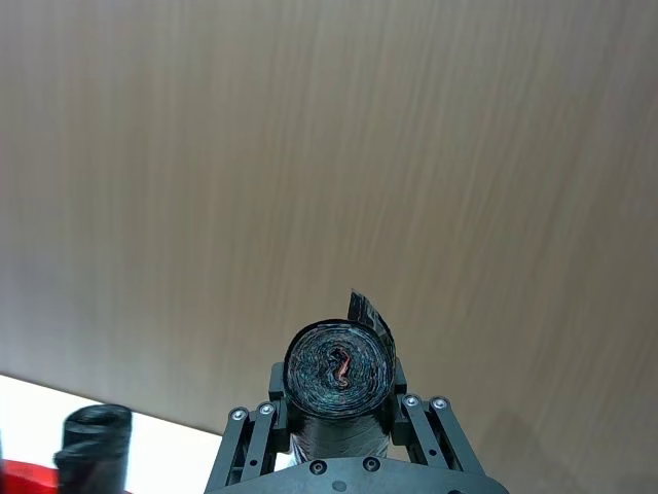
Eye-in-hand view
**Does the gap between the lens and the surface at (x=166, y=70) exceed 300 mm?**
Yes

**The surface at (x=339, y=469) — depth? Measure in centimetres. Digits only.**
10.3

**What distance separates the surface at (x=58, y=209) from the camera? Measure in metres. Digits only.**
0.456

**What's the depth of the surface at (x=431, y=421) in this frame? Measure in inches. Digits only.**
5.4

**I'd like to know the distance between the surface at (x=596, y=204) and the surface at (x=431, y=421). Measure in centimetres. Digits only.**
31.7

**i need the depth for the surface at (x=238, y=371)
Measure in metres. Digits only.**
0.477

